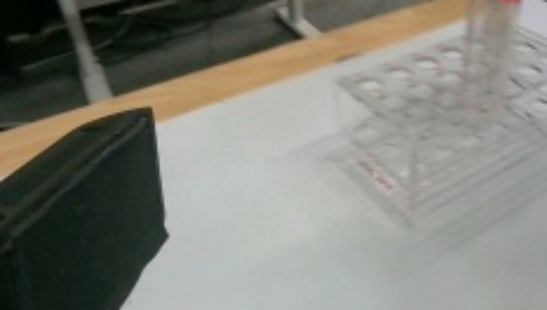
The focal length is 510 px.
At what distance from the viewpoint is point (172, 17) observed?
2113mm

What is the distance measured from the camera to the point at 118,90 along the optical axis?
1.717m

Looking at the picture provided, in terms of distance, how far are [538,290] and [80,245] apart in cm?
27.0

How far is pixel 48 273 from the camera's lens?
0.066 m

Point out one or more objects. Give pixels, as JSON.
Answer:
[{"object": "rack", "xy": [444, 146]}]

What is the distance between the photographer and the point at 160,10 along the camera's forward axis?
2.175 m

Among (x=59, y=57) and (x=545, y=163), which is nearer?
(x=545, y=163)

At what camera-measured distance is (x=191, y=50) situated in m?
1.887

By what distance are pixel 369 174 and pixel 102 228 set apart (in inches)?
11.52

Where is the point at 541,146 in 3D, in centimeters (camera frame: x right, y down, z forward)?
(20.0, -0.5, 35.8)

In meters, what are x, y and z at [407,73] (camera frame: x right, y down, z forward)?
(0.090, -0.054, 0.332)

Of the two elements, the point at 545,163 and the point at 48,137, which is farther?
the point at 48,137

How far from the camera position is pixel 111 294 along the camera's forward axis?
79 millimetres

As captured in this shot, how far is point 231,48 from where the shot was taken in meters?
1.872

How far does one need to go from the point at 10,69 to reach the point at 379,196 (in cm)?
150.6

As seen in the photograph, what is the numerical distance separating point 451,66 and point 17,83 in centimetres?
179.4

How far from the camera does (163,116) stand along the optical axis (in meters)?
0.482

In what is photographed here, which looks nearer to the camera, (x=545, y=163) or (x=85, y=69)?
(x=545, y=163)
